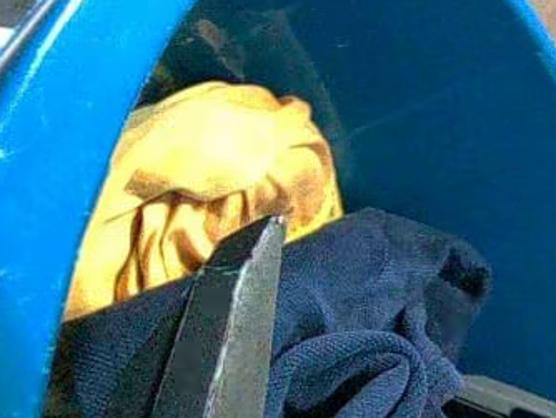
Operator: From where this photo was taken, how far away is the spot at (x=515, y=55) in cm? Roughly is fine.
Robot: 24
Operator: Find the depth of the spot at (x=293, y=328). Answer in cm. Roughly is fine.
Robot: 20
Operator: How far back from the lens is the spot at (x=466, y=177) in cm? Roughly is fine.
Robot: 28
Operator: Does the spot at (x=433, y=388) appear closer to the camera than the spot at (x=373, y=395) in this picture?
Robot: No
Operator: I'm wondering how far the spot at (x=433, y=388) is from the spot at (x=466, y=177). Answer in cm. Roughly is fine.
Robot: 10
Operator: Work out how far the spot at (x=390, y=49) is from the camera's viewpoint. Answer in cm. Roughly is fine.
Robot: 23
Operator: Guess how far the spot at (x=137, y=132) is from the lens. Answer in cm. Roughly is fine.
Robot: 20
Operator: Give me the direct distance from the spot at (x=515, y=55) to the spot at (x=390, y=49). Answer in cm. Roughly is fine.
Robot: 5
